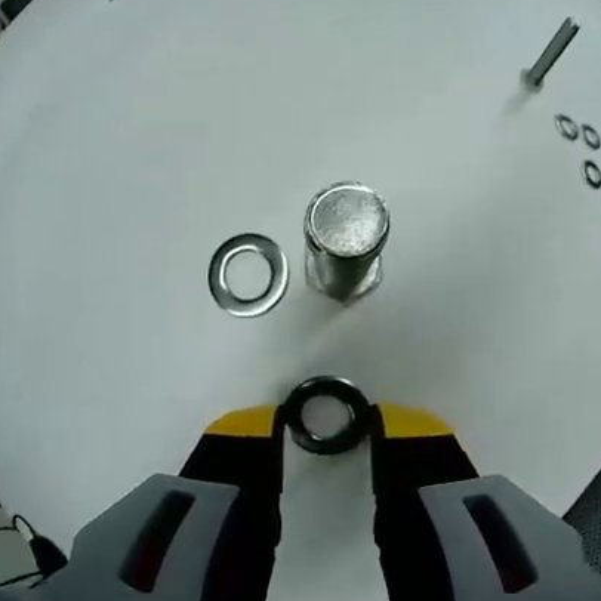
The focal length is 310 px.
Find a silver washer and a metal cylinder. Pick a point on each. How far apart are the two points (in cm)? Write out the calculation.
Silver washer: pixel (262, 246), depth: about 13.5 cm
Metal cylinder: pixel (348, 216), depth: about 6.8 cm
Offset across the image: about 3.2 cm
Depth offset = 13.5 - 6.8 = 6.7 cm
Straight-line distance = sqrt(offset across the image^2 + depth offset^2) = sqrt(3.2^2 + 6.7^2) = 7.4 cm
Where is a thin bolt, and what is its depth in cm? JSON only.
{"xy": [532, 80], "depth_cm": 14.1}
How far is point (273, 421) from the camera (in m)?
0.092
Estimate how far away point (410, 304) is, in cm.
12.9
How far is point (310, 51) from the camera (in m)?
0.152
